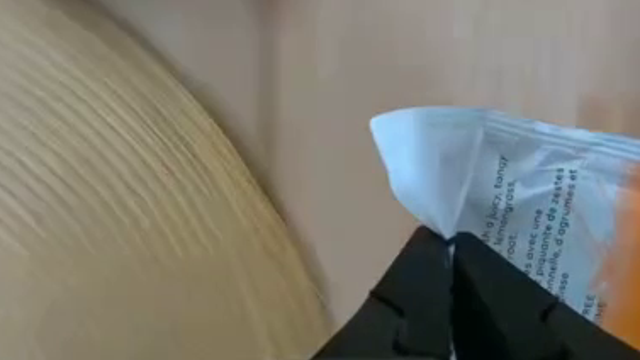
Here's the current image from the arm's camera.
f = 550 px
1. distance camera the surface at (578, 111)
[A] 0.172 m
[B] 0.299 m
[A] 0.172 m
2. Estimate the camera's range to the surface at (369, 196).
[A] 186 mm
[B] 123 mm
[A] 186 mm
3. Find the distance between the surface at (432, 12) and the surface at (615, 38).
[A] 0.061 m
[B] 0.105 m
[A] 0.061 m
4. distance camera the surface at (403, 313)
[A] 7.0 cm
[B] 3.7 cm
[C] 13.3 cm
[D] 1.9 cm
[A] 7.0 cm
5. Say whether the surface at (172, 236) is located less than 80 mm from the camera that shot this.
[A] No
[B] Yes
[A] No
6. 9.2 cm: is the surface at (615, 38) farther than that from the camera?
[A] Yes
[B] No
[A] Yes
